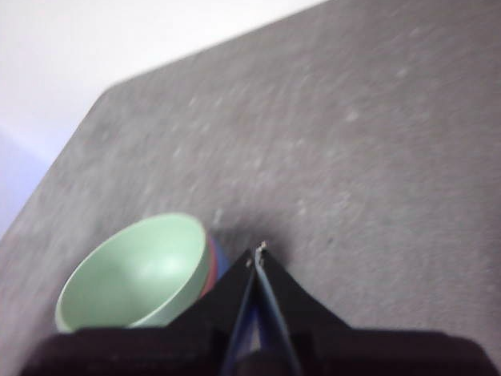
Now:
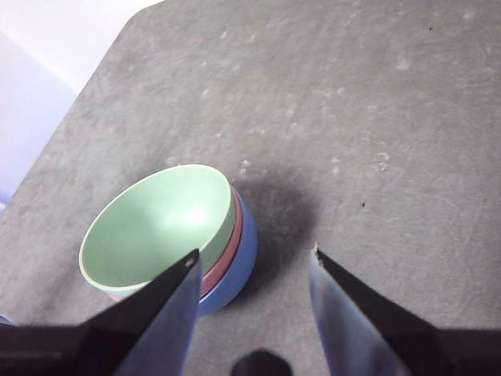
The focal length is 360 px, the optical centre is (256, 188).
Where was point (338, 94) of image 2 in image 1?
[299, 145]
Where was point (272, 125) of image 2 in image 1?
[242, 176]
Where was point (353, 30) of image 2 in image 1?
[307, 90]
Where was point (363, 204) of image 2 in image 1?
[331, 240]
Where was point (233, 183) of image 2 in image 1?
[208, 231]
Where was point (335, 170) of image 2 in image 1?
[302, 211]
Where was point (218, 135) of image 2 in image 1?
[192, 188]
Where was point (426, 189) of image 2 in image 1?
[384, 221]
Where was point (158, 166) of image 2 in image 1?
[134, 221]
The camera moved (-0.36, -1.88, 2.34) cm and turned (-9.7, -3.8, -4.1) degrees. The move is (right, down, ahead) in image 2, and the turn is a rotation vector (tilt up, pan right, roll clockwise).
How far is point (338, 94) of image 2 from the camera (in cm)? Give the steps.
In image 1: (299, 145)
Lens distortion: small
With the camera's turn undone = (299, 145) rotated by (9.7, 3.8, 4.1) degrees = (331, 85)
Shift in y = 85 - 94 = -9 px, too small to triangulate
Estimated depth: about 45.3 cm
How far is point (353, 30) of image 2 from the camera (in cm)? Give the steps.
In image 1: (307, 90)
Lens distortion: small
With the camera's turn undone = (307, 90) rotated by (9.7, 3.8, 4.1) degrees = (345, 24)
Shift in x = 345 - 353 = -8 px, too small to triangulate
Estimated depth: about 50.1 cm
